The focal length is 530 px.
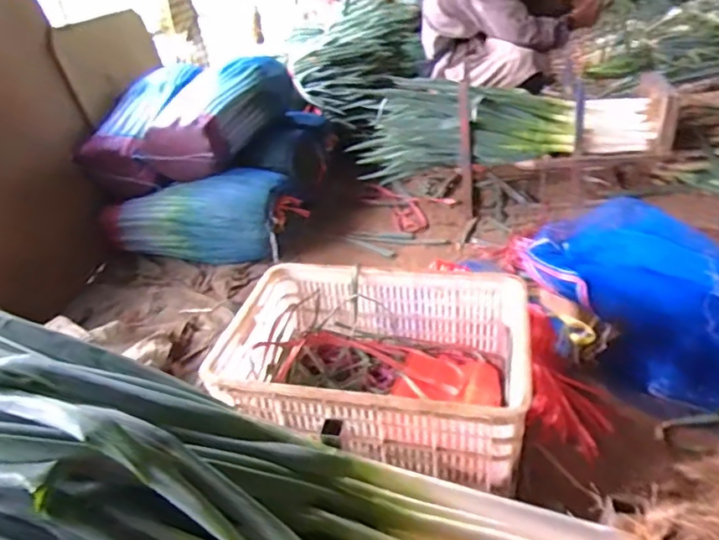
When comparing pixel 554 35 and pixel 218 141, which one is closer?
pixel 218 141

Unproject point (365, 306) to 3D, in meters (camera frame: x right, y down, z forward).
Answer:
(0.013, 0.075, 1.095)

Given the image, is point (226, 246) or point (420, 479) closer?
point (420, 479)

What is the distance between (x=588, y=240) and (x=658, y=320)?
224mm

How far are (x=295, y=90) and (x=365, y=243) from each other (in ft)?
2.41

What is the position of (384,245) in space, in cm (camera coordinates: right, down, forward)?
(7.9, -7.9, 170.6)

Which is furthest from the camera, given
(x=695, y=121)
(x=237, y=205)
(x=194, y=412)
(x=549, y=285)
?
(x=695, y=121)

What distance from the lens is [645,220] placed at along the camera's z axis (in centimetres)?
128.7

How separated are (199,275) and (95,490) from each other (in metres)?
1.21

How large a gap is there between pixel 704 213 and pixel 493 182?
0.68 metres

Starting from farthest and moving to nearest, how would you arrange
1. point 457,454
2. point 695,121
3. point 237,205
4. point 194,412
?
point 695,121
point 237,205
point 457,454
point 194,412

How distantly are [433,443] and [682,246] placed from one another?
0.69m

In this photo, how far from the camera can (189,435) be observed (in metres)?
0.53

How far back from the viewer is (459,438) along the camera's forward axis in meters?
0.80

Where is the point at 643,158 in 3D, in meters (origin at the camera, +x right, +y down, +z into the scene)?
(0.870, -0.343, 1.638)

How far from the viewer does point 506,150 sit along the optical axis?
5.614ft

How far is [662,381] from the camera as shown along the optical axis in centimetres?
104.6

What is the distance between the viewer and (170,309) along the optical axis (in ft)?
5.08

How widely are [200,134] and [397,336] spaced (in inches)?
34.18

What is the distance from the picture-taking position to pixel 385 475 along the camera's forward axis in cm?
57.8

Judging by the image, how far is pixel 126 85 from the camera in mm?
1926

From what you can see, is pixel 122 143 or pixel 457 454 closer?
pixel 457 454

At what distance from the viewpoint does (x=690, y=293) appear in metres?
1.00
